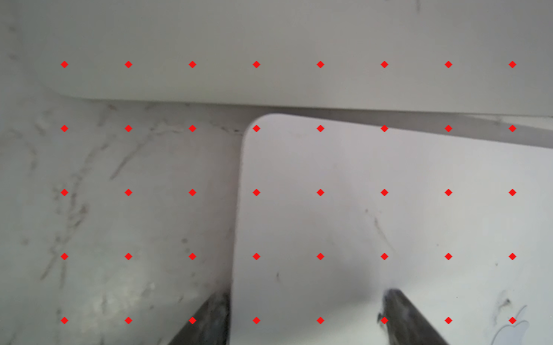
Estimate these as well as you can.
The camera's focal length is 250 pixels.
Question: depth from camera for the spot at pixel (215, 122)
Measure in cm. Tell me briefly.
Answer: It's about 8.6 centimetres away.

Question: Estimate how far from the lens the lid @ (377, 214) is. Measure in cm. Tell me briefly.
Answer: Its depth is about 9.5 centimetres.

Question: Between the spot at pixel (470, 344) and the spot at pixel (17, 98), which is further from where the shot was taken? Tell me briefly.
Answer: The more distant is the spot at pixel (470, 344).

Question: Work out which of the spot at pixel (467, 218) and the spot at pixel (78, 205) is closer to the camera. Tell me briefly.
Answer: The nearer one is the spot at pixel (78, 205).

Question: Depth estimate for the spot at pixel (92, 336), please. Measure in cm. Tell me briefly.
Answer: Its depth is about 9.2 centimetres.

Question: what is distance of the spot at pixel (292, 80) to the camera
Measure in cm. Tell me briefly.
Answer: I'd estimate 7.6 centimetres.

